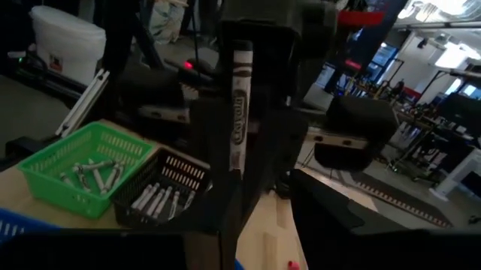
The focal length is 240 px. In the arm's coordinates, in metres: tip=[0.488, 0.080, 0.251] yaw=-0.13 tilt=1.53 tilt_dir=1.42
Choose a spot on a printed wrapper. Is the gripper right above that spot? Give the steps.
Printed wrapper: at (239, 106)
Spot straight below the gripper: below the image
Offset right in the image ≈ -0.022 m
Offset up in the image ≈ 0.020 m
Image right, in the arm's axes = (cos(yaw), sin(yaw)) = (cos(-0.13), sin(-0.13)) = (0.992, -0.130)
Image up, in the arm's axes = (-sin(yaw), cos(yaw)) = (0.130, 0.992)
Move = offset right × image right + offset up × image up = -0.022 × (0.992, -0.130) + 0.020 × (0.130, 0.992) = (-0.019, 0.023) m
Goal = tip + move = (0.488, 0.080) + (-0.019, 0.023) = (0.469, 0.103) m
Distance to move = √((-0.019)² + 0.023²) = 0.030 m
Lined up (within 0.02 m)? 0.030 ≥ 0.02, so no
